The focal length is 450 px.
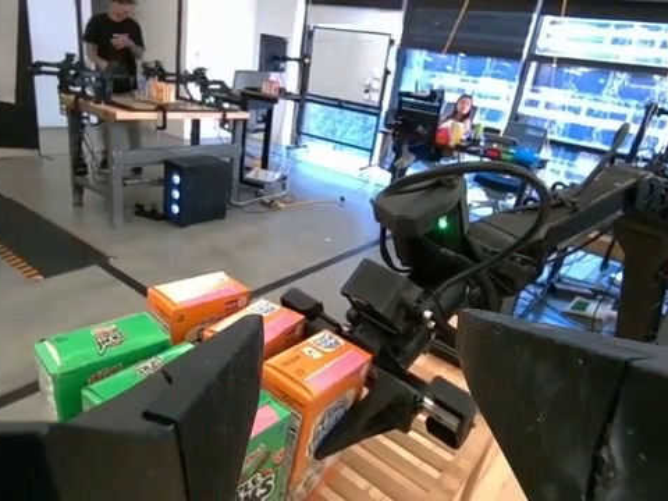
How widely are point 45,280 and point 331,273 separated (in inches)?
63.44

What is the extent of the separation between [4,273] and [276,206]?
82.08 inches

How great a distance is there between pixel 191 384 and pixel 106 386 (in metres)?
0.221

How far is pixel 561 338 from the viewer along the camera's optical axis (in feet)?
0.248

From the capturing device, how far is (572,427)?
0.218 ft

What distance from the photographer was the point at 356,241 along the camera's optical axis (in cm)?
344.2

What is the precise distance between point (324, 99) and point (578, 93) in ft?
8.143

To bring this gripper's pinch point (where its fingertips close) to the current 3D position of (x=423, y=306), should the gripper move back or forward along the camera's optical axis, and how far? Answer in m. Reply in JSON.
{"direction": "forward", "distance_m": 0.233}

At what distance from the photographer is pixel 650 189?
50.6cm

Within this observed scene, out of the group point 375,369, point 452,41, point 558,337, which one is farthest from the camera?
point 452,41

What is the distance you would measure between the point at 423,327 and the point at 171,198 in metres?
3.037

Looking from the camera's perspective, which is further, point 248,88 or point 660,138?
point 248,88

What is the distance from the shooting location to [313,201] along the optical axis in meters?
4.140

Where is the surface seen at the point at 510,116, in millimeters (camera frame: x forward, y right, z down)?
(4056, 1562, -1194)

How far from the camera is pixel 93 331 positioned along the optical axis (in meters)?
0.289

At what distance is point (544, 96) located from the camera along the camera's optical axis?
3.890m

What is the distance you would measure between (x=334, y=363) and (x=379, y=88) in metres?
4.691

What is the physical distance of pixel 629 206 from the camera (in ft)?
1.663

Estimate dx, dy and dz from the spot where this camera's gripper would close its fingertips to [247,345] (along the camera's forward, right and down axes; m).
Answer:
(-0.022, -0.023, -0.001)

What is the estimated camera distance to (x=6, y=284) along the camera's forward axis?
2.215 meters

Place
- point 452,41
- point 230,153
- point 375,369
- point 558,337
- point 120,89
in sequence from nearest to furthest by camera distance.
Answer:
point 558,337 → point 375,369 → point 120,89 → point 230,153 → point 452,41

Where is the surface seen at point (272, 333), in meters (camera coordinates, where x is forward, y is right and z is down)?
(0.332, -0.046, 0.061)

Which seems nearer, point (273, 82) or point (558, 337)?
point (558, 337)

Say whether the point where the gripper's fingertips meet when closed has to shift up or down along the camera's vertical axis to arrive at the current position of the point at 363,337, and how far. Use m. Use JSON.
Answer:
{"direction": "down", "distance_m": 0.050}

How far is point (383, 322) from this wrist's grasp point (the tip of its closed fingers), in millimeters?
240

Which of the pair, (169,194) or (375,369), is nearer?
(375,369)

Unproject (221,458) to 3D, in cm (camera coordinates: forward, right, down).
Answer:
(7.3, -1.9, 3.4)
